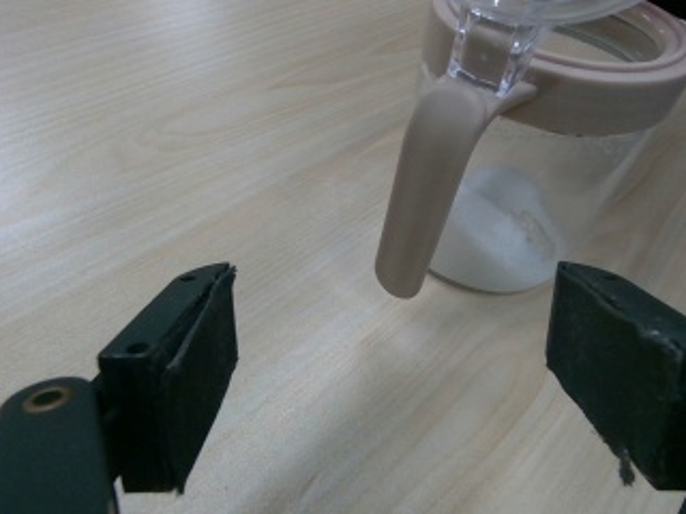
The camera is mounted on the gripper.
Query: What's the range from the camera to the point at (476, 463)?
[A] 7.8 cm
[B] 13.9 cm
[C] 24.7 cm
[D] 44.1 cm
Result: [B]
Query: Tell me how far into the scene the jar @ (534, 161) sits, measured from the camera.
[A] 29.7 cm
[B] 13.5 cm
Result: [B]
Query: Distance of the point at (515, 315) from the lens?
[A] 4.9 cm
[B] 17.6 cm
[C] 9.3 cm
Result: [B]
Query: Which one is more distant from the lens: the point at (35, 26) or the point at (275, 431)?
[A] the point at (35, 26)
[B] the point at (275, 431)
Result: [A]
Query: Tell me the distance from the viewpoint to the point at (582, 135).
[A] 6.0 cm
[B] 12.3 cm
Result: [B]
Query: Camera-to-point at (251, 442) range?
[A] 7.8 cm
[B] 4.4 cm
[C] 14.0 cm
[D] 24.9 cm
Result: [C]
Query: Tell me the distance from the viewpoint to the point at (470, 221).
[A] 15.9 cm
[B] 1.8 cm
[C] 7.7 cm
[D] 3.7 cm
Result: [A]
